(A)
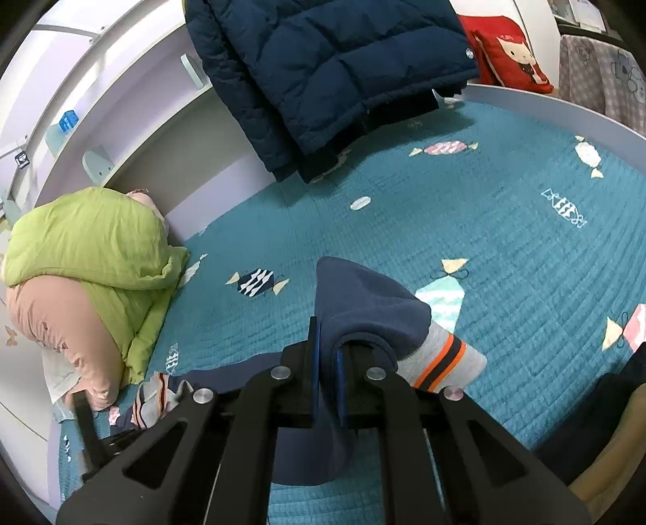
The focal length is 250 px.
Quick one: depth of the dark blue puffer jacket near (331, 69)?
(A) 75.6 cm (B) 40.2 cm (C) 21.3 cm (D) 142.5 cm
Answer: (B)
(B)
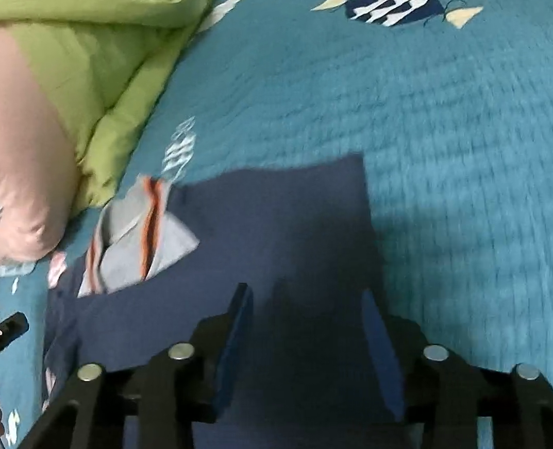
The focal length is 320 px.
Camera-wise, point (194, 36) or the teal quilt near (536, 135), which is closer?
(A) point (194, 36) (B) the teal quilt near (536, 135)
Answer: (B)
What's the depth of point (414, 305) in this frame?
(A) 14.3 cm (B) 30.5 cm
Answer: (A)
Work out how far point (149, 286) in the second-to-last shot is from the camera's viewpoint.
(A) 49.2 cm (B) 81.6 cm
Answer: (A)
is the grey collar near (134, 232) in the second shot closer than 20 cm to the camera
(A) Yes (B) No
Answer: (B)
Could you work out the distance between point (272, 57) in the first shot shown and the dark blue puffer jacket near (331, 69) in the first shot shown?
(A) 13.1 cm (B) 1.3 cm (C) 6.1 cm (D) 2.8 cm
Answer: (A)
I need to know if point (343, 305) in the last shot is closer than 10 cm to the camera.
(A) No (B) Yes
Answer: (A)
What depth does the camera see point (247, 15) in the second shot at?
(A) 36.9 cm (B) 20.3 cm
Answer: (A)
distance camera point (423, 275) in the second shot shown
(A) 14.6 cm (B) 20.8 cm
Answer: (A)
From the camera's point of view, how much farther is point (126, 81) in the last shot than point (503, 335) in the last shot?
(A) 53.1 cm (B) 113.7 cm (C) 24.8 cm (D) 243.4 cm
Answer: (C)
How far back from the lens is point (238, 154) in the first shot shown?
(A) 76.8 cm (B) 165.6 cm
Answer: (A)
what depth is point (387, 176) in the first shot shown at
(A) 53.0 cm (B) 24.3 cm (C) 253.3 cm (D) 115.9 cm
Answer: (A)
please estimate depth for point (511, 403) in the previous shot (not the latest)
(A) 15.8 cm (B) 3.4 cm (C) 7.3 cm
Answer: (A)
